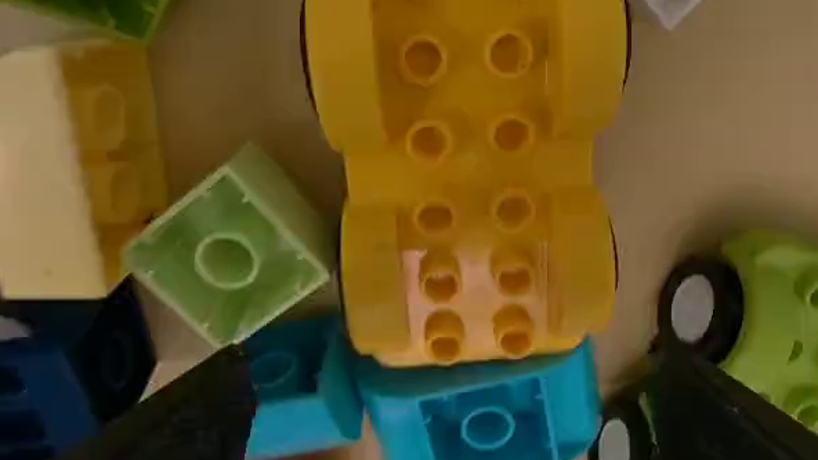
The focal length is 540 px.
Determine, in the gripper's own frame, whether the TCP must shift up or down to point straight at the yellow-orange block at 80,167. Up.
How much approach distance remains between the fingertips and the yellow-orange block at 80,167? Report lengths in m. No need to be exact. About 0.02 meters.
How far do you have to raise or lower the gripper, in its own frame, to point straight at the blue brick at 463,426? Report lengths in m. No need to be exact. 0.04 meters down.
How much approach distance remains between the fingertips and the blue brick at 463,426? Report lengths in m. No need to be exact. About 0.02 meters.
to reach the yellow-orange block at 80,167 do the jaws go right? No.
